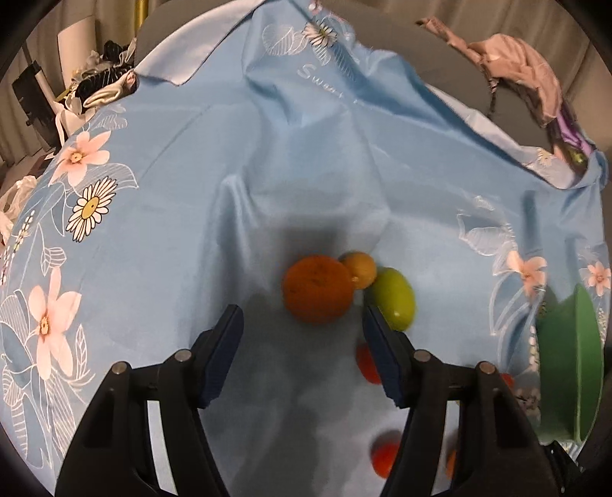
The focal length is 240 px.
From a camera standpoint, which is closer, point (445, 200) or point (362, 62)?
point (445, 200)

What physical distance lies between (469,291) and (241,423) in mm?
210

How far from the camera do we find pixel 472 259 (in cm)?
17.8

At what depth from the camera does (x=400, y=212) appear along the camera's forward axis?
170 mm

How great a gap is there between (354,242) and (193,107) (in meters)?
0.271

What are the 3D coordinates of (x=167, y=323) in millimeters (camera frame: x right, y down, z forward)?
(-88, 46, 124)

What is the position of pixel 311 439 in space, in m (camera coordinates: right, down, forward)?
(0.003, 0.112, 0.105)

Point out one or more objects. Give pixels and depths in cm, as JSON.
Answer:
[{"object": "orange", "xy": [318, 289], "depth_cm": 12.4}, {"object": "blue flowered cloth", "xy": [306, 153], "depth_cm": 20.2}, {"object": "small tan fruit", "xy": [360, 270], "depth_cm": 14.5}, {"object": "green fruit", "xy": [394, 298], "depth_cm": 13.4}]

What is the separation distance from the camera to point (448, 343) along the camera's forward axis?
6.02 inches

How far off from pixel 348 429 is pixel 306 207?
0.147m

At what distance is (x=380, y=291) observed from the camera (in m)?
0.140

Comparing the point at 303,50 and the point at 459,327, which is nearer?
the point at 459,327

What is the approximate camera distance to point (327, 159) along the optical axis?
0.189 m

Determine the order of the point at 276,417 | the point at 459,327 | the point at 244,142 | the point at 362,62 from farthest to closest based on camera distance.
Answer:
the point at 362,62 > the point at 244,142 > the point at 459,327 > the point at 276,417

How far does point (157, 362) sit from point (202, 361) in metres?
0.074

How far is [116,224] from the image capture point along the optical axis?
0.145 meters

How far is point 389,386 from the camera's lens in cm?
6.8

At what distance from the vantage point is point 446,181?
0.256m
